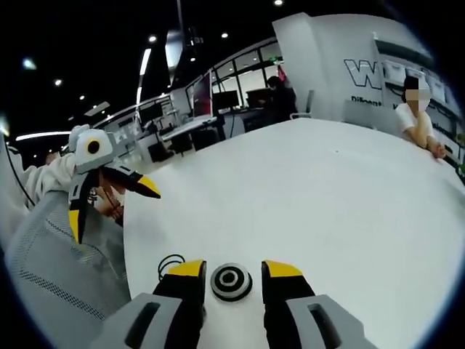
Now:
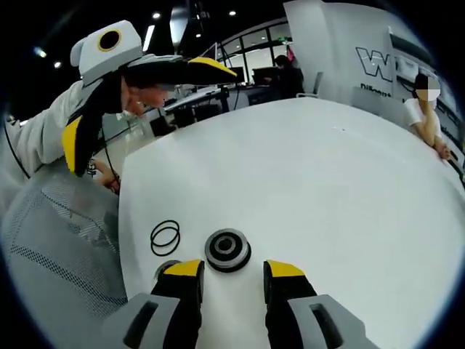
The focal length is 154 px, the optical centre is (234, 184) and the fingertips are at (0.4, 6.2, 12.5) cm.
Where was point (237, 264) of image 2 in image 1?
[239, 294]
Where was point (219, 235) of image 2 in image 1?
[222, 269]
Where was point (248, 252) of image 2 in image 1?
[250, 283]
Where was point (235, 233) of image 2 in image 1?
[237, 266]
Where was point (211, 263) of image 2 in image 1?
[216, 294]
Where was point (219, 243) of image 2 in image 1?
[223, 277]
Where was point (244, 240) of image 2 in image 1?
[245, 272]
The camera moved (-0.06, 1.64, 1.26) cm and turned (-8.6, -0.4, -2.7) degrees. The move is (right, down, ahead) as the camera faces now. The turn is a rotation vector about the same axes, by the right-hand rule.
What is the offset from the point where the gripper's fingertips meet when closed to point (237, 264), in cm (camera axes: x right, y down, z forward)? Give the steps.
Same point in image 1: (239, 294)
Lens distortion: too large to triangulate
Depth by eye: about 12.4 cm
Right of the camera: about 0.2 cm
Down from the camera: about 7.0 cm
From the fingertips = (right, down, depth) - fingertips = (0.2, 7.0, 12.4) - (0.4, 6.2, 12.5) = (-0.2, 0.8, -0.1) cm
If I closed now, would that point be between the fingertips? yes
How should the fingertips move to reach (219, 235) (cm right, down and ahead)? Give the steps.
Same point in image 1: (222, 269)
Lens distortion: too large to triangulate
Depth by eye: about 14.6 cm
Right of the camera: about -1.5 cm
Down from the camera: about 5.0 cm
From the fingertips = (right, down, depth) - fingertips = (-1.5, 5.0, 14.6) - (0.4, 6.2, 12.5) = (-1.9, -1.2, 2.1) cm
If I closed now, would that point be between the fingertips? no
